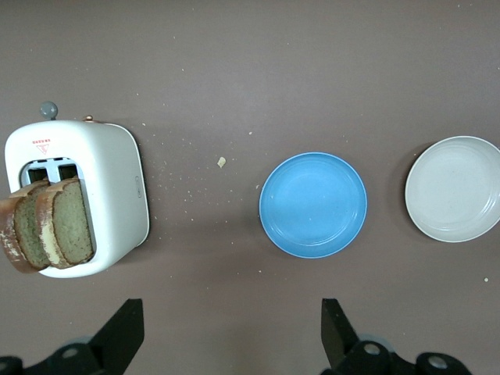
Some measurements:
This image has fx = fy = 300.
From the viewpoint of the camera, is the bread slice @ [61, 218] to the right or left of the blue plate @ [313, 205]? left
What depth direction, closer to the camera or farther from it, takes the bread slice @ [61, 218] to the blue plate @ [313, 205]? farther
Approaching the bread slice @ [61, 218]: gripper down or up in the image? up
